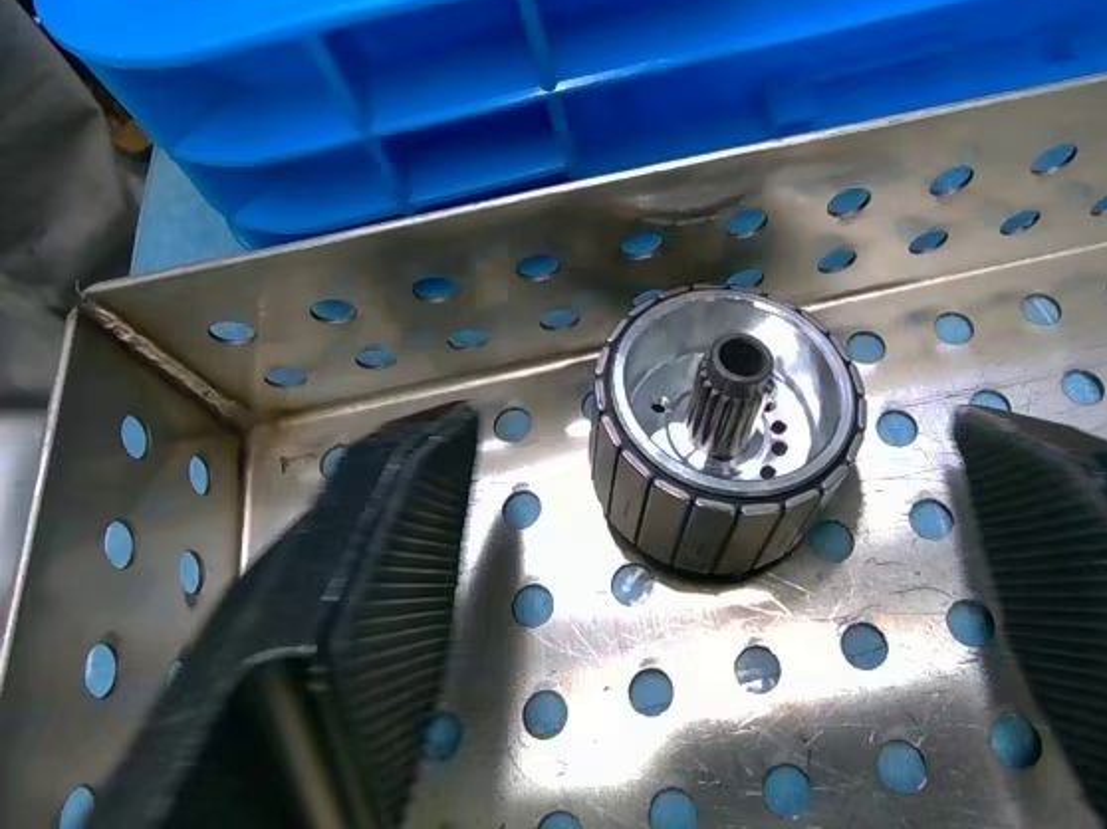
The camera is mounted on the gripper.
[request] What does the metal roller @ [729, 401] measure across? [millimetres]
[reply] 32
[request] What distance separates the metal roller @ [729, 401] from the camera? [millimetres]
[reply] 92
